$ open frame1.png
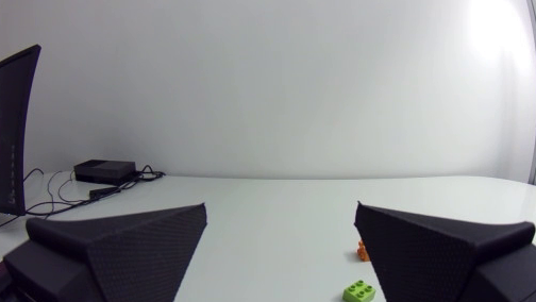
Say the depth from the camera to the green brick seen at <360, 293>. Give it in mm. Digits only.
254
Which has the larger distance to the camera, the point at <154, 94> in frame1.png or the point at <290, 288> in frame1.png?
point at <154, 94> in frame1.png
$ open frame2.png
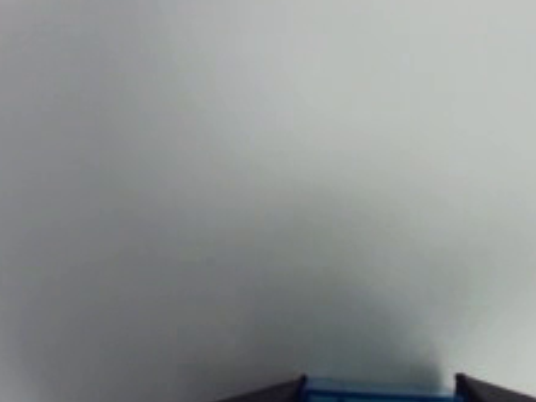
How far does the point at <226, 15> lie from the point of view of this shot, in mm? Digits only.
136
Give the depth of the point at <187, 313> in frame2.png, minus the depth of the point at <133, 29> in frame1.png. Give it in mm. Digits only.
-583
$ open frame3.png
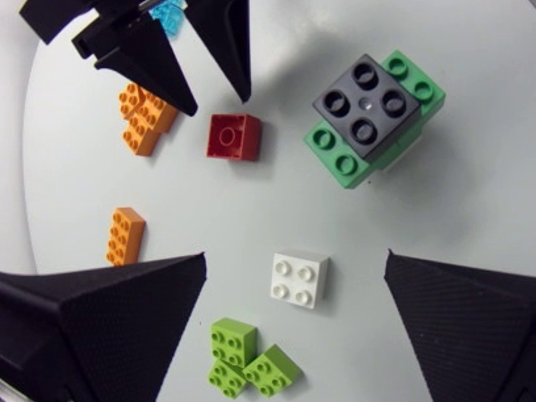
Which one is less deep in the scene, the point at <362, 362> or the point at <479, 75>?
point at <479, 75>
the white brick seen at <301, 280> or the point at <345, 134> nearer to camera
point at <345, 134>
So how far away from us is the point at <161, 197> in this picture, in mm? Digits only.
269
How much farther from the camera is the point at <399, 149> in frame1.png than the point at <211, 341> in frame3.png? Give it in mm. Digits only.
557
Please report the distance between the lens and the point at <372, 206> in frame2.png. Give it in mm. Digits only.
124
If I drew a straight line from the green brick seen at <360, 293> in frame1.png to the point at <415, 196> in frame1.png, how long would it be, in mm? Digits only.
475
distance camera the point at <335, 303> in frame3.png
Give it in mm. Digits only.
190
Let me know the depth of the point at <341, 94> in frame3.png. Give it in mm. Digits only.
106
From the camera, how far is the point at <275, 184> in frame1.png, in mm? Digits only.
751
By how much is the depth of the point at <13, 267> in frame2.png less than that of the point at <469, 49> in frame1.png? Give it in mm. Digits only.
537
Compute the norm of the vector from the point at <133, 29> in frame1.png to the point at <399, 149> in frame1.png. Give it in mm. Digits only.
1064
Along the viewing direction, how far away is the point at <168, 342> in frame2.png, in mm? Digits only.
120
